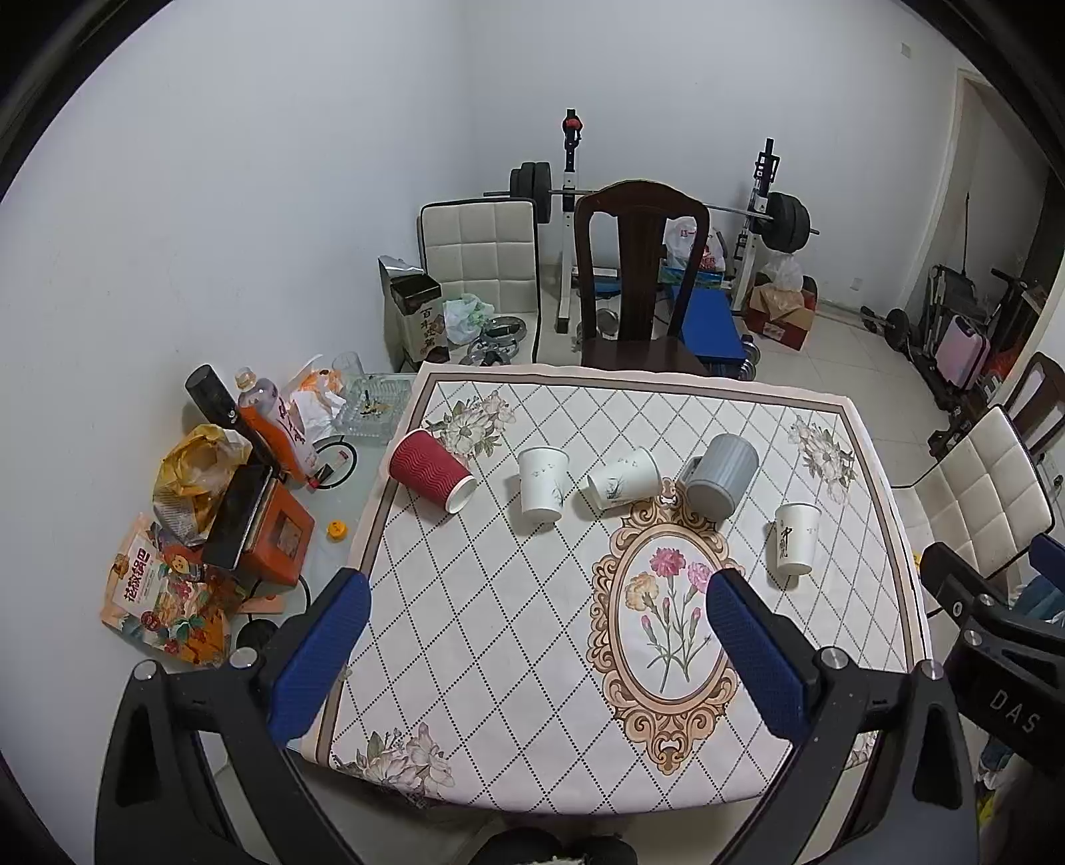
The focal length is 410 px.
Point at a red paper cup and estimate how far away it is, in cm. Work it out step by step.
Location: (419, 464)
Edges: (418, 493), (447, 451)
Size in pixels = √((447 − 418)² + (493 − 451)²) = 51 px
Actual size ≈ 7.4 cm
Distance = focal length × actual size ÷ size in pixels = 410 × 7.4 ÷ 51 = 59.5 cm
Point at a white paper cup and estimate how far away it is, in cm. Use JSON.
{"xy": [797, 521], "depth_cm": 48.8}
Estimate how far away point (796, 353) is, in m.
1.991
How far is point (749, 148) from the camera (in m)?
1.556
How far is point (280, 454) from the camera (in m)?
0.573
